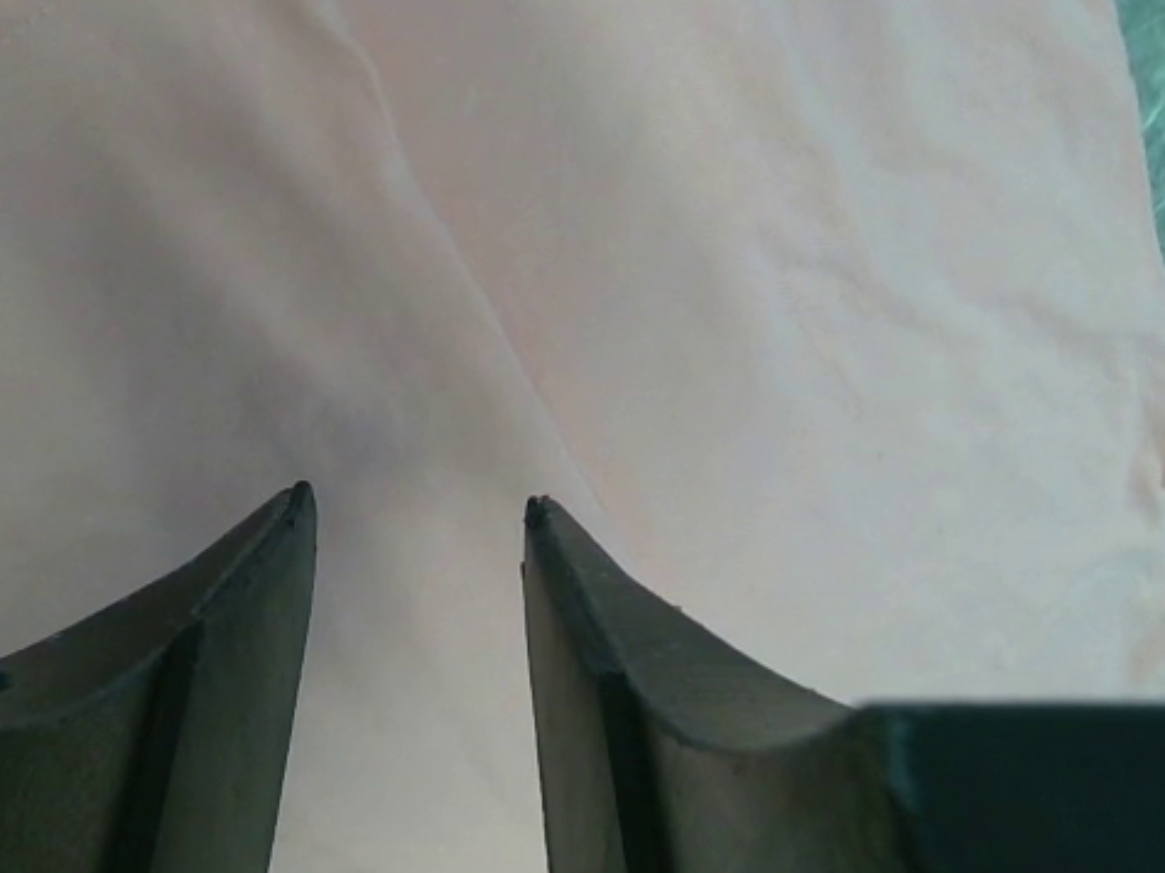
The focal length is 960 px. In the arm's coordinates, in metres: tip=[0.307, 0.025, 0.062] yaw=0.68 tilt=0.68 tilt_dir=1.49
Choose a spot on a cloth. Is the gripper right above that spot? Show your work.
Cloth: pixel (663, 167)
Going straight down, the gripper lands at: (303, 400)
Error right in the image ≈ 0.083 m
Error up in the image ≈ 0.039 m
Image right, in the arm's axes = (cos(yaw), sin(yaw)) = (cos(0.68), sin(0.68)) = (0.778, 0.629)
Image up, in the arm's axes = (-sin(yaw), cos(yaw)) = (-0.629, 0.778)
Move = error right × image right + error up × image up = 0.083 × (0.778, 0.629) + 0.039 × (-0.629, 0.778) = (0.040, 0.083) m
Goal = tip + move = (0.307, 0.025) + (0.040, 0.083) = (0.347, 0.108) m
Distance to move = √(0.040² + 0.083²) = 0.092 m
Lined up (within 0.02 m)? 0.092 ≥ 0.02, so no
